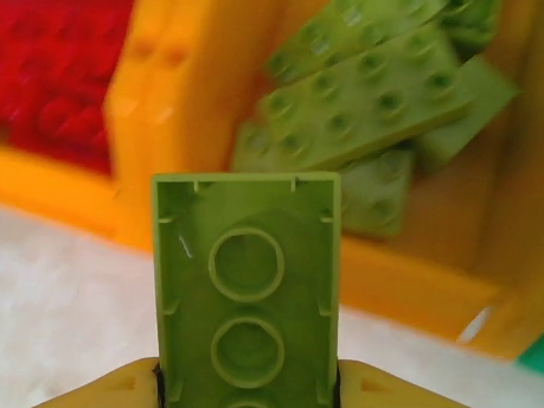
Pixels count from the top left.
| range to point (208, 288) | 3.2 inches |
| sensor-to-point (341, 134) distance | 6.0 inches |
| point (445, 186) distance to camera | 7.2 inches |
